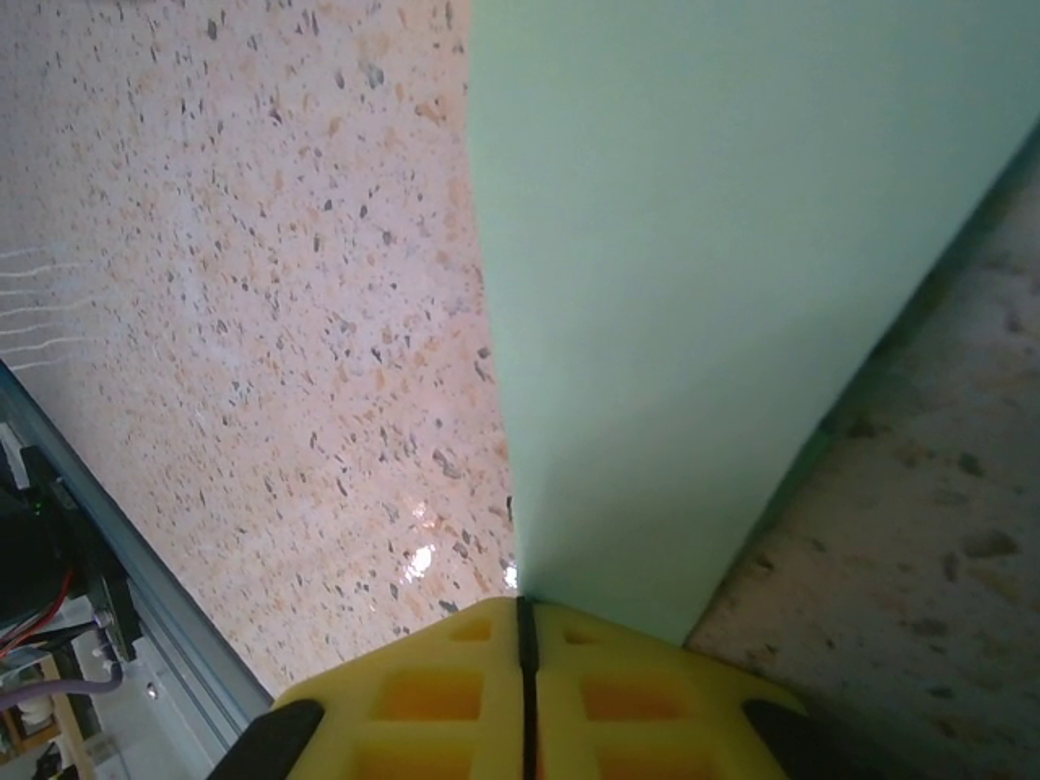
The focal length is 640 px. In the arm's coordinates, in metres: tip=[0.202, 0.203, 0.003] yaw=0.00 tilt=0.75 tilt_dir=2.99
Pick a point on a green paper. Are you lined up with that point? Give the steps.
Green paper: at (720, 187)
Where the gripper would land if it went straight down: (539, 627)
Error right in the picture ≈ 0.025 m
Error up in the picture ≈ 0.062 m
Picture right, in the arm's axes = (cos(yaw), sin(yaw)) = (cos(0.00), sin(0.00)) = (1.000, 0.000)
Picture up, in the arm's axes = (-sin(yaw), cos(yaw)) = (0.000, 1.000)
Move = error right × picture right + error up × picture up = 0.025 × (1.000, 0.000) + 0.062 × (0.000, 1.000) = (0.025, 0.062) m
New position = tip + move = (0.202, 0.203) + (0.025, 0.062) = (0.227, 0.265) m
Distance to move = √(0.025² + 0.062²) = 0.067 m
Lined up (within 0.02 m)? 0.067 ≥ 0.02, so no
